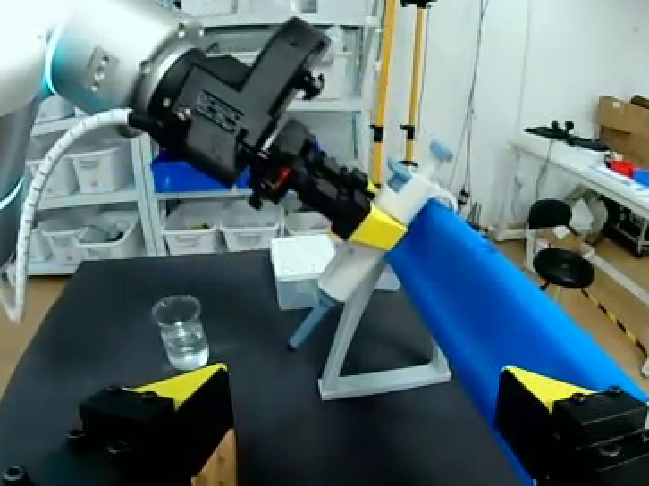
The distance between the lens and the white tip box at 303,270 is 2 feet.
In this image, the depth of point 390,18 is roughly 5 feet.
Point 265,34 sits 6 feet from the camera.
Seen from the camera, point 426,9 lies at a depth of 6 feet.
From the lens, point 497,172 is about 9 feet away.
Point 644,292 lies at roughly 5 feet from the camera.
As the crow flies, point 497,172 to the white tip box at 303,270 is 8 feet.
